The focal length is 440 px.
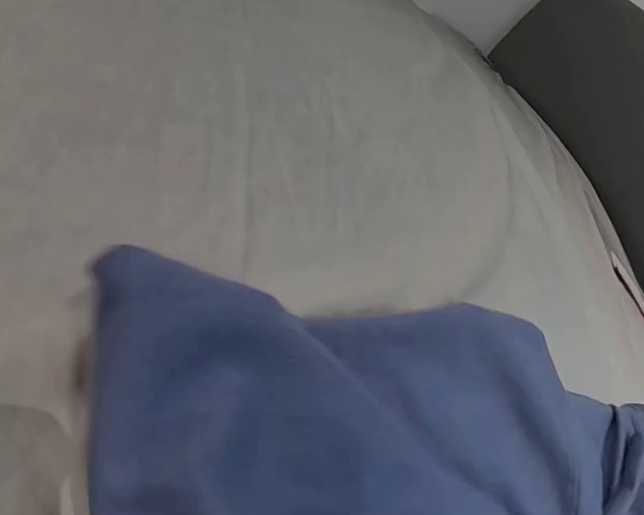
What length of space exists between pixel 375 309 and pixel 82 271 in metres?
0.121

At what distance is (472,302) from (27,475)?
0.237 meters

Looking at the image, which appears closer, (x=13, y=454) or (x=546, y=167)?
(x=13, y=454)

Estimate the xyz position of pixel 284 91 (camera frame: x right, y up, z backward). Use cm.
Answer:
(-2.1, 10.6, -27.2)

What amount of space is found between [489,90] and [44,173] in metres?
0.933

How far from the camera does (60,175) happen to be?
13.8 cm

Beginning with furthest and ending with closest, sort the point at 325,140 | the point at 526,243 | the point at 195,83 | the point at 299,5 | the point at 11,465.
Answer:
the point at 299,5
the point at 526,243
the point at 325,140
the point at 195,83
the point at 11,465

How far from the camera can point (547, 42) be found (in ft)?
3.990

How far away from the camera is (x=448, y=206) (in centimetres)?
31.4

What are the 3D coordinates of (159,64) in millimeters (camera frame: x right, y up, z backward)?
(-82, 108, -217)

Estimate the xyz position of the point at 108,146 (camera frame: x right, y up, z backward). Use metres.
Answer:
(-0.081, 0.048, -0.160)

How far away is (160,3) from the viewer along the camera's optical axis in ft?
0.893

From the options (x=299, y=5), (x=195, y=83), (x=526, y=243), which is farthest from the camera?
(x=299, y=5)

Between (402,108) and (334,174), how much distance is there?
0.615ft

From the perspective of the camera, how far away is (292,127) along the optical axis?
0.248 metres

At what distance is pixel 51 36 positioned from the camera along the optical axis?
18.7cm

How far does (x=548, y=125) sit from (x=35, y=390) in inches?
54.01

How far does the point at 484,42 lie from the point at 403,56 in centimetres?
110.5

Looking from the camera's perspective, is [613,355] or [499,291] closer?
[499,291]

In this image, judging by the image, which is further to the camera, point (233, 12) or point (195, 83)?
point (233, 12)

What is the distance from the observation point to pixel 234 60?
0.265 meters

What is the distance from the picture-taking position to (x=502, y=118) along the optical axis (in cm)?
71.6

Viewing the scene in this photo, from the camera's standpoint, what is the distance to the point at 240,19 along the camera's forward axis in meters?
0.322
